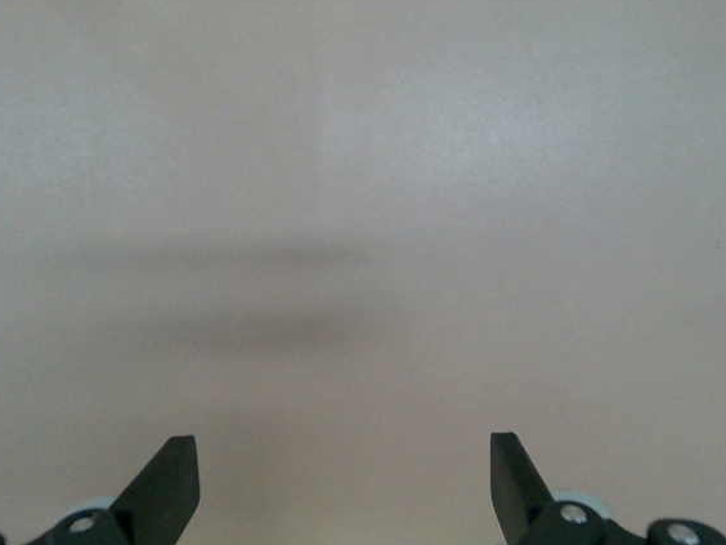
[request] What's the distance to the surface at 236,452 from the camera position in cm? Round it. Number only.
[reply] 67
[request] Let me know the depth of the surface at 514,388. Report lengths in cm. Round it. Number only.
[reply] 63
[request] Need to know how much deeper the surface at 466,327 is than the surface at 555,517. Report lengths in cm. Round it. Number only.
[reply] 51
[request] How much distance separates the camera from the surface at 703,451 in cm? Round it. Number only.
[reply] 63
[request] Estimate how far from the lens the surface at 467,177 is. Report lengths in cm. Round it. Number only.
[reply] 58
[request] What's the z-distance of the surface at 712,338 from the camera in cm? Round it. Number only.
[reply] 60
